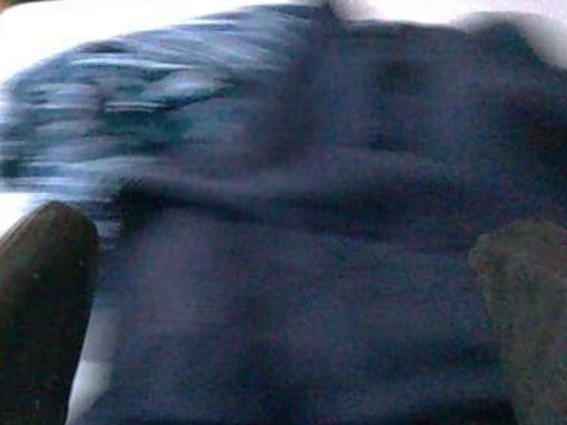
1. Distance, the spot at pixel (96,150) to the spot at pixel (10,200) in metres?
0.081 m
2. Camera-to-spot at pixel (270,68) range in metres?
0.310 m
3. The spot at pixel (561,250) vs the spot at pixel (96,150): is the first one nearer the camera? Answer yes or no.
yes
4. I'd like the distance from the camera to the spot at pixel (270,142). Measure in metres.
0.235 m
